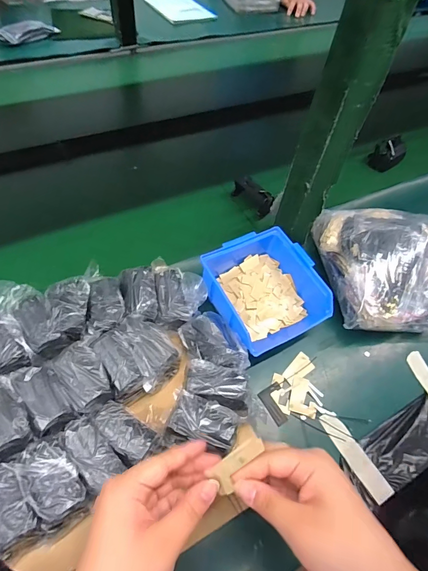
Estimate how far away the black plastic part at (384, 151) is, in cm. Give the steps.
Opposite edges: (367, 165), (405, 143)
Real size ≈ 8.4 cm
Apparent size = √((405 − 367)² + (165 − 143)²) = 44 px
Focal length ≈ 340 px
Depth = focal length × real size ÷ apparent size = 340 × 8.4 ÷ 44 = 64.9 cm
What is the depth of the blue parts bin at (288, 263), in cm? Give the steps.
Opposite edges: (235, 238), (293, 339)
Real size ≈ 14.7 cm
Apparent size = √((293 − 235)² + (339 − 238)²) = 116 px
Depth = focal length × real size ÷ apparent size = 340 × 14.7 ÷ 116 = 43.1 cm
